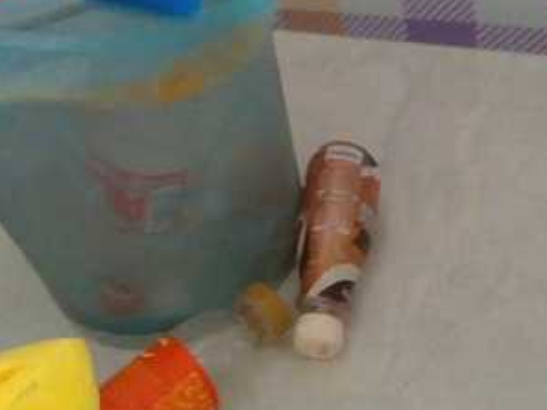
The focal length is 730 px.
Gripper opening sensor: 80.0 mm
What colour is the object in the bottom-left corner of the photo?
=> The object in the bottom-left corner is yellow.
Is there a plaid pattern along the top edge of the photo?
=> Yes, there is.
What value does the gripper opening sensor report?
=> The gripper opening sensor reports 80.0 mm.
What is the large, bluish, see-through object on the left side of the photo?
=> A bin
Planning a pinch grasp: is the brown-labelled bottle seen at (337, 213) narrower than the 9 centimeters finger gap?
=> Yep.
